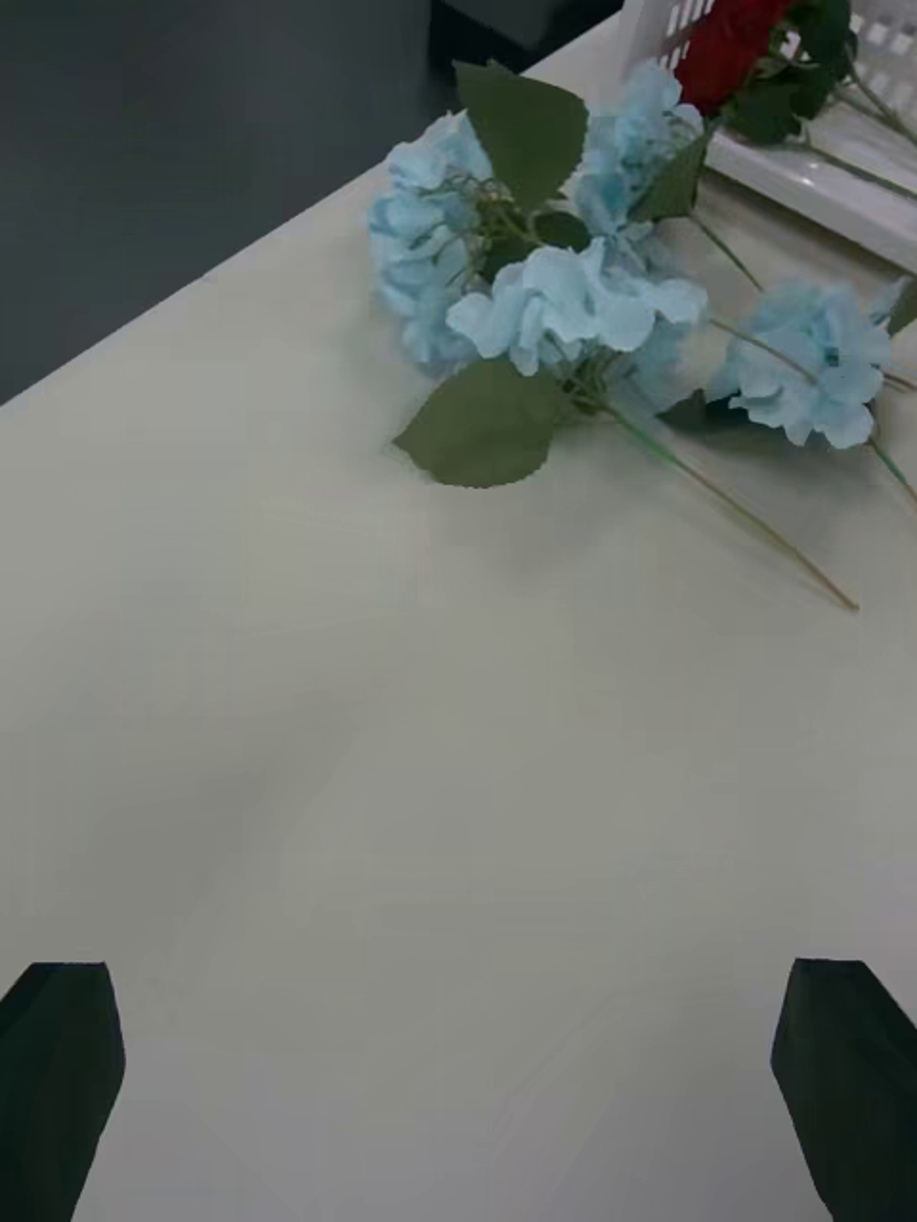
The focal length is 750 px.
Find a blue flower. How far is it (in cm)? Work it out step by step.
Position in the image: (845, 358)
Edge pixels: (747, 323), (873, 394)
Apparent size = √((873 - 747)² + (394 - 323)²) = 145 px
True size ≈ 9.3 cm
Depth = focal length × true size / apparent size = 750 × 9.3 / 145 = 48.1 cm
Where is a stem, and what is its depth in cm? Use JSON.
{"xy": [726, 249], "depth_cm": 60.9}
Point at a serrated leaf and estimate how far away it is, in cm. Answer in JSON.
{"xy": [533, 142], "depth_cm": 44.2}
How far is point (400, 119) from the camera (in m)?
2.058
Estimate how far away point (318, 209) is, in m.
0.576
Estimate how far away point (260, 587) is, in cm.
40.5
